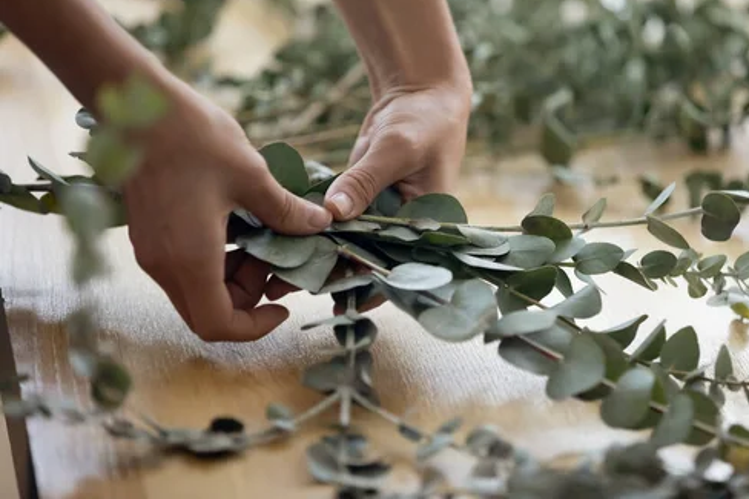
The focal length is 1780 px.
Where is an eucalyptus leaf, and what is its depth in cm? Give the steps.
Location: (462, 313)
Endpoints: (427, 330), (493, 297)
Size in the image = sqrt((493 - 427)^2 + (330 - 297)^2) = 74 px
True size: about 4.2 cm
Depth = focal length * true size / size in the image = 1780 * 4.2 / 74 = 101.0 cm
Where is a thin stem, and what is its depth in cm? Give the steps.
Location: (521, 229)
Endpoints: (361, 220), (702, 211)
Size in the image = sqrt((702 - 361)^2 + (220 - 211)^2) = 341 px
True size: about 21.0 cm
Depth = focal length * true size / size in the image = 1780 * 21.0 / 341 = 109.6 cm
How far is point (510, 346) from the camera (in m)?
0.999
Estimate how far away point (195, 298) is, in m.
1.026
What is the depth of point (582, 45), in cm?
154.9
